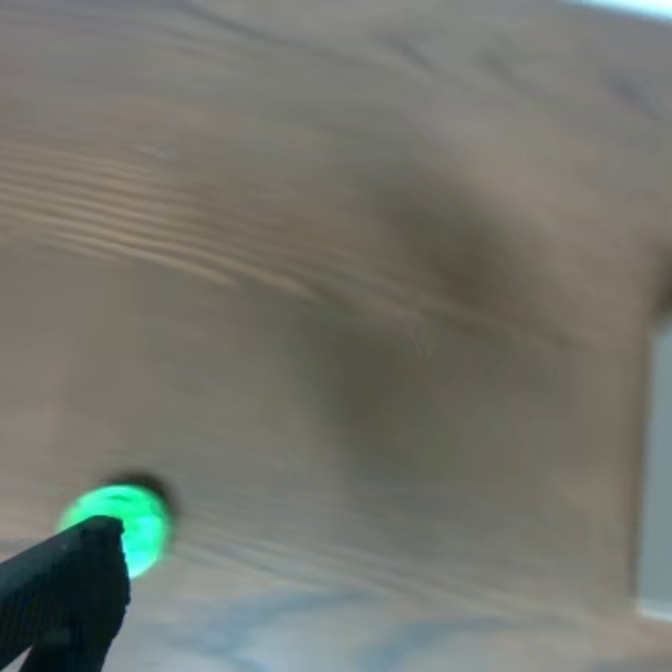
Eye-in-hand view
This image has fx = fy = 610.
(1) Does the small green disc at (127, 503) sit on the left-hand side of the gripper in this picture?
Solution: yes
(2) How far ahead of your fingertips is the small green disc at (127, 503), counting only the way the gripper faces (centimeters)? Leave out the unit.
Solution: 19.4
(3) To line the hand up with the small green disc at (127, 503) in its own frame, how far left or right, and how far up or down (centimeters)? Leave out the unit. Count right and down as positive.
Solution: -15.8, 16.2
